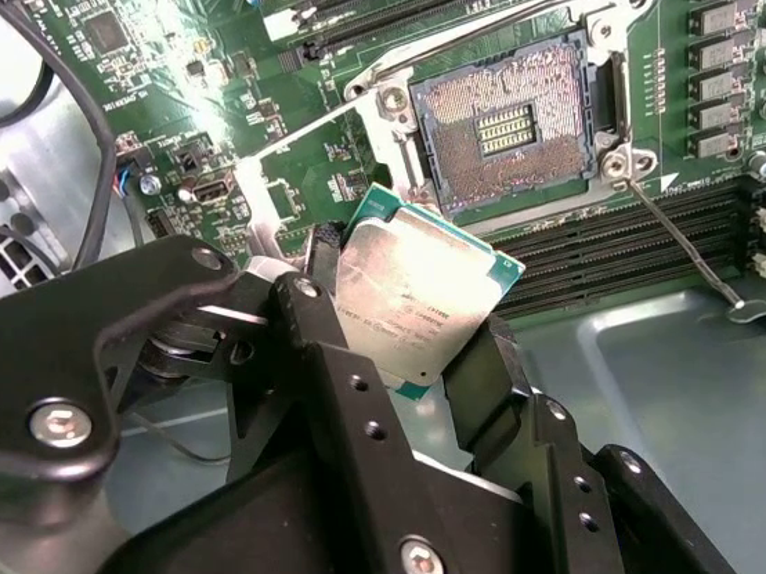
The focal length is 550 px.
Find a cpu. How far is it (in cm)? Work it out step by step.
Location: (418, 293)
Opposite edges: (338, 256), (472, 334)
Apparent size = √((472 − 338)² + (334 − 256)²) = 155 px
True size ≈ 4.2 cm
Depth = focal length × true size ÷ apparent size = 550 × 4.2 ÷ 155 = 14.9 cm
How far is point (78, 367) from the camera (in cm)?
7.2
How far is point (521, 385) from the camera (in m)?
0.128
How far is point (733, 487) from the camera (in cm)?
17.0
